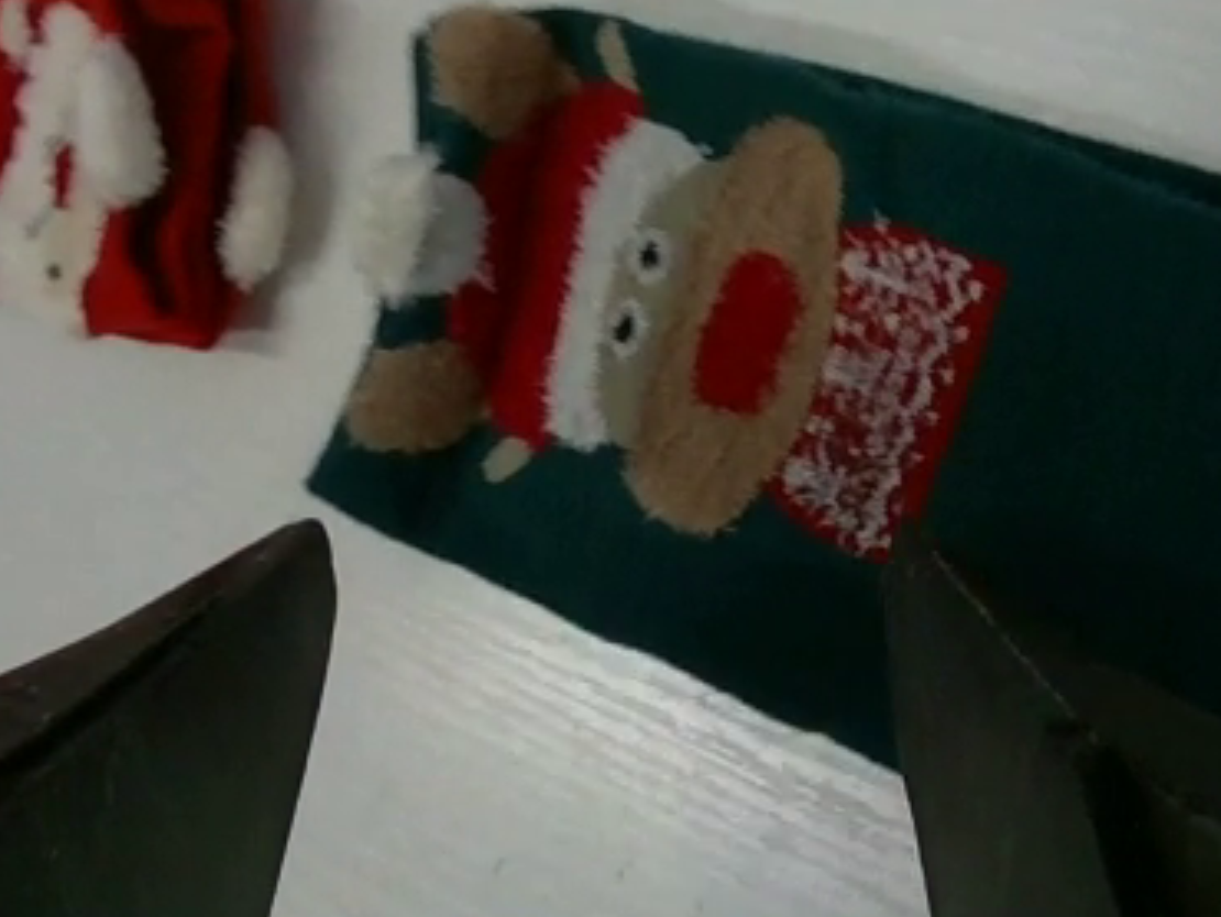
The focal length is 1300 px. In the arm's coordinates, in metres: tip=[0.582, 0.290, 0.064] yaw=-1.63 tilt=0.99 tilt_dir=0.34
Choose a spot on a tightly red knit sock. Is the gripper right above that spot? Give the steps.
Tightly red knit sock: pixel (4, 67)
Going straight down, the gripper lands at: (734, 535)
Error right in the image ~ -0.154 m
Error up in the image ~ 0.083 m
Image right, in the arm's axes = (cos(yaw), sin(yaw)) = (cos(-1.63), sin(-1.63)) = (-0.059, -0.998)
Image up, in the arm's axes = (-sin(yaw), cos(yaw)) = (0.998, -0.059)
Move = error right * image right + error up * image up = -0.154 * (-0.059, -0.998) + 0.083 * (0.998, -0.059) = (0.092, 0.149) m
Goal = tip + move = (0.582, 0.290) + (0.092, 0.149) = (0.674, 0.439) m
Length of the move = sqrt(0.092**2 + 0.149**2) = 0.175 m
Lined up (within 0.02 m)? 0.175 >= 0.02, so no
